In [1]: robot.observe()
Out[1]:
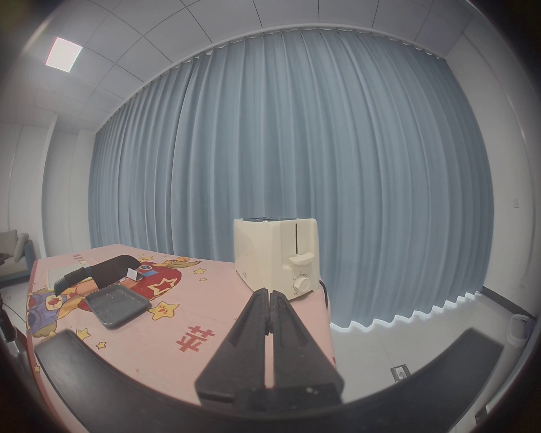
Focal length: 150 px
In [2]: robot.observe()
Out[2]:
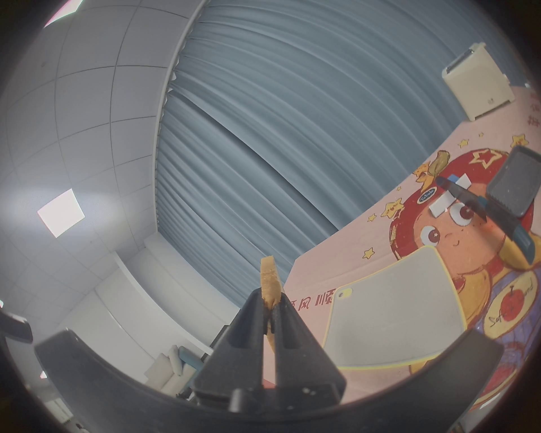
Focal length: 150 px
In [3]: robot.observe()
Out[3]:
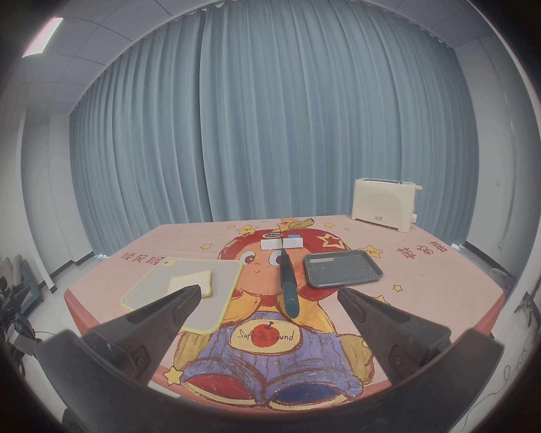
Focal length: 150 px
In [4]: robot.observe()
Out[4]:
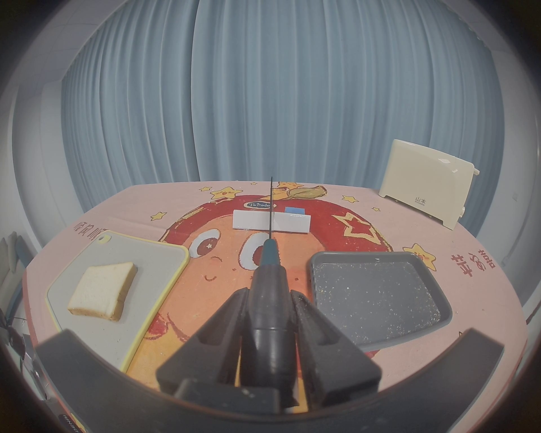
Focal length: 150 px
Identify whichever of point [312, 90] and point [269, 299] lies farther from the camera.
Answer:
Point [312, 90].
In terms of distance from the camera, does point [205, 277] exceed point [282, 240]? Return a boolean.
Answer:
False
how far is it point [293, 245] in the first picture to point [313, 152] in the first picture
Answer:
0.857 meters.
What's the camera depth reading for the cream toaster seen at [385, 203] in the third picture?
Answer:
0.416 meters.
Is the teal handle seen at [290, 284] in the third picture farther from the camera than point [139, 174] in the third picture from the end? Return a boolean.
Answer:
False
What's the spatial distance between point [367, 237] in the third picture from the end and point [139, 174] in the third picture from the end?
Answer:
2.700 meters.
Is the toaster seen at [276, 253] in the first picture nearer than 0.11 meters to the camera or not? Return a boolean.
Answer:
False
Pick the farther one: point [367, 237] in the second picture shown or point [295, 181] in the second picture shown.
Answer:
Point [295, 181] in the second picture shown.
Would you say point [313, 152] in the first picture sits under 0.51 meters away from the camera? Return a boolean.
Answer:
False
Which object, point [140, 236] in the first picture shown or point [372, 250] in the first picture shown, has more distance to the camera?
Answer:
Point [140, 236] in the first picture shown.
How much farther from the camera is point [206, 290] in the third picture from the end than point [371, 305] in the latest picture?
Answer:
2.850 meters.
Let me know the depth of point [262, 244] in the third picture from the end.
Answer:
1.582 meters.
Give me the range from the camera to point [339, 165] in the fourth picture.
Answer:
0.837 meters.
